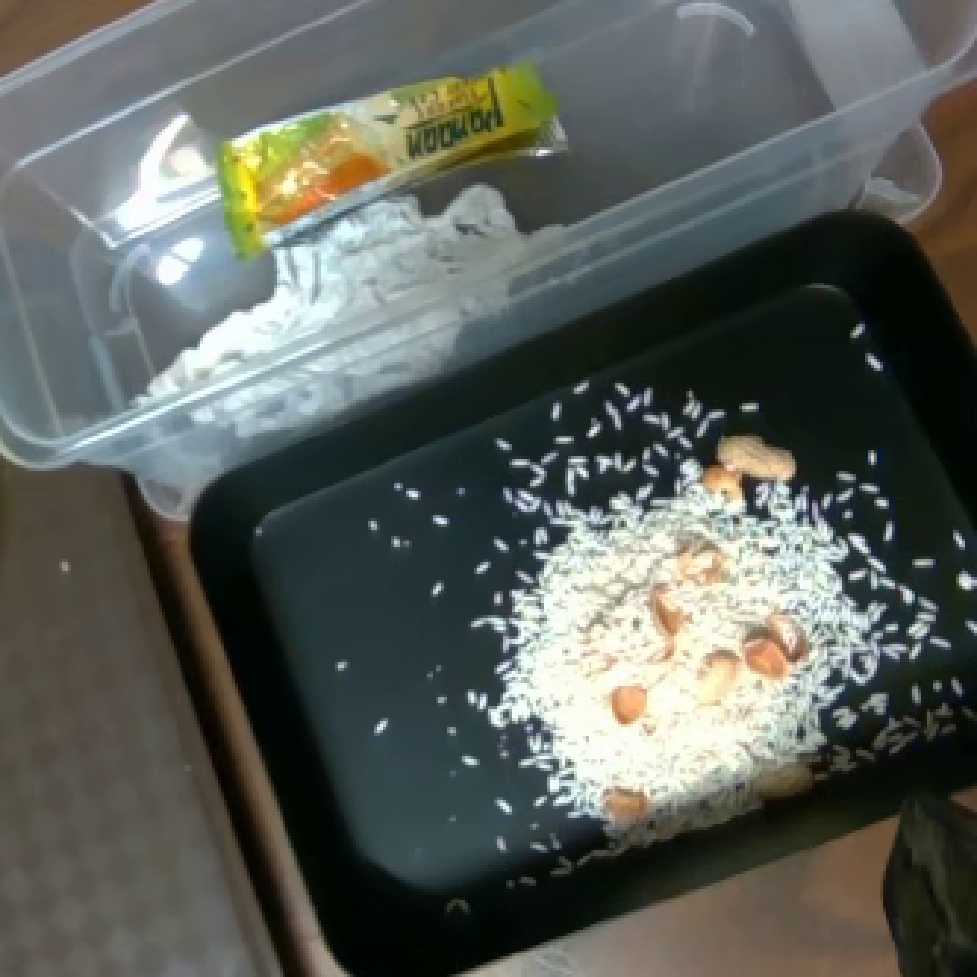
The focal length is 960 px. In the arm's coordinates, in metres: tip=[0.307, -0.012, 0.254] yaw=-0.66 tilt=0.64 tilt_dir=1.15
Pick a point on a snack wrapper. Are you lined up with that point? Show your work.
Snack wrapper: pixel (316, 163)
Going straight down, the gripper lands at: (530, 754)
Offset right in the image ≈ -0.077 m
Offset up in the image ≈ 0.221 m
Image right, in the arm's axes = (cos(yaw), sin(yaw)) = (cos(-0.66), sin(-0.66)) = (0.790, -0.613)
Image up, in the arm's axes = (-sin(yaw), cos(yaw)) = (0.613, 0.790)
Move = offset right × image right + offset up × image up = -0.077 × (0.790, -0.613) + 0.221 × (0.613, 0.790) = (0.075, 0.222) m
Target = tip + move = (0.307, -0.012) + (0.075, 0.222) = (0.382, 0.210) m
Length of the move = √(0.075² + 0.222²) = 0.234 m
Lined up (within 0.02 m)? 0.234 ≥ 0.02, so no
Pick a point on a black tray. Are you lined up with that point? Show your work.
Black tray: pixel (760, 328)
Going straight down, the gripper lands at: (530, 754)
Offset right in the image ≈ 0.088 m
Offset up in the image ≈ 0.158 m
Image right, in the arm's axes = (cos(yaw), sin(yaw)) = (cos(-0.66), sin(-0.66)) = (0.790, -0.613)
Image up, in the arm's axes = (-sin(yaw), cos(yaw)) = (0.613, 0.790)
Move = offset right × image right + offset up × image up = 0.088 × (0.790, -0.613) + 0.158 × (0.613, 0.790) = (0.166, 0.071) m
Target = tip + move = (0.307, -0.012) + (0.166, 0.071) = (0.473, 0.059) m
Length of the move = √(0.166² + 0.071²) = 0.181 m
Lined up (within 0.02 m)? 0.181 ≥ 0.02, so no
